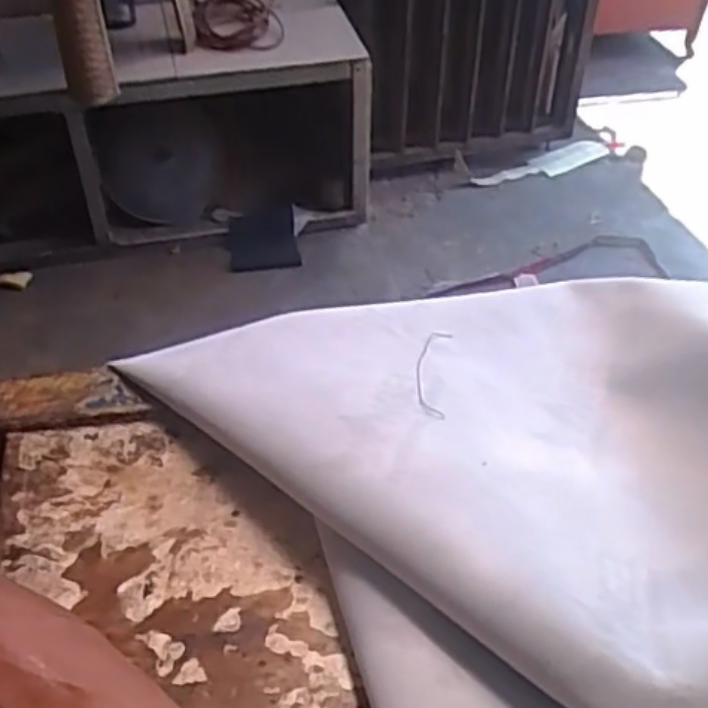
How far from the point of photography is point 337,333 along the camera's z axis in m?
0.56

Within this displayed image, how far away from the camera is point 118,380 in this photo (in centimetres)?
54.8

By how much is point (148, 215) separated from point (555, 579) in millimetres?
1580

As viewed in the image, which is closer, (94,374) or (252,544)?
(252,544)

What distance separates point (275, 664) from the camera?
0.41m

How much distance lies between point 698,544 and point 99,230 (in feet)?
5.14

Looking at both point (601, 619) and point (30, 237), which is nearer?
point (601, 619)

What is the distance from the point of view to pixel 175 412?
0.53 m

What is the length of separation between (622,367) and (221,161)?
1.35 metres

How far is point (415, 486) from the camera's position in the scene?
429mm

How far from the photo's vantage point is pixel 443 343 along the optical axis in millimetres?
563

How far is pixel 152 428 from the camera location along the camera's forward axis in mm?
529

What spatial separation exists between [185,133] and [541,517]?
1.43m

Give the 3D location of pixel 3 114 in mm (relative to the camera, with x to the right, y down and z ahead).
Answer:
(-639, -436, 1531)

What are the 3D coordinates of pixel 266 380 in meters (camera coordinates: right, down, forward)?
(-0.054, 0.017, 0.509)

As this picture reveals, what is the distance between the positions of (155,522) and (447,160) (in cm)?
197.2

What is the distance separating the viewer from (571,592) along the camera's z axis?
38.7 cm

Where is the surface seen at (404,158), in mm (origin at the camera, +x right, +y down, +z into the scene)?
(136, -525, 2285)

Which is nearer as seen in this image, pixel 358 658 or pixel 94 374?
pixel 358 658

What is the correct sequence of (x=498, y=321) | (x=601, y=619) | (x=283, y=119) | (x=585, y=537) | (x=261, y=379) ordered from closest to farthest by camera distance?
(x=601, y=619) < (x=585, y=537) < (x=261, y=379) < (x=498, y=321) < (x=283, y=119)

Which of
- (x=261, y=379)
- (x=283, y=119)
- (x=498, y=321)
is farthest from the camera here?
(x=283, y=119)

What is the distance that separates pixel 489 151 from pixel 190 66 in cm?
99.4

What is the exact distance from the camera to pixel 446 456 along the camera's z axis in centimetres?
45.8
